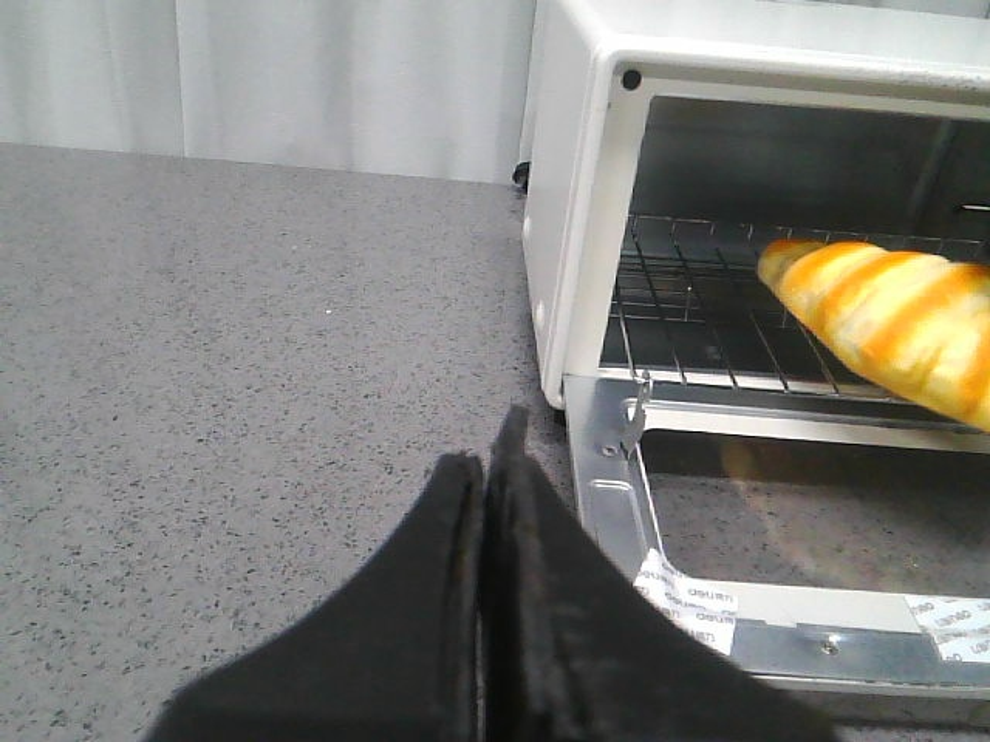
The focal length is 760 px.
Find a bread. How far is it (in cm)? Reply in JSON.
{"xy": [902, 317], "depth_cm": 33.3}
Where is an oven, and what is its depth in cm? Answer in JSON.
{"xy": [706, 130], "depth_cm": 54.1}
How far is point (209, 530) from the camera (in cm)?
33.4
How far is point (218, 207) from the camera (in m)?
0.633
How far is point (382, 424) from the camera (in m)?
0.408
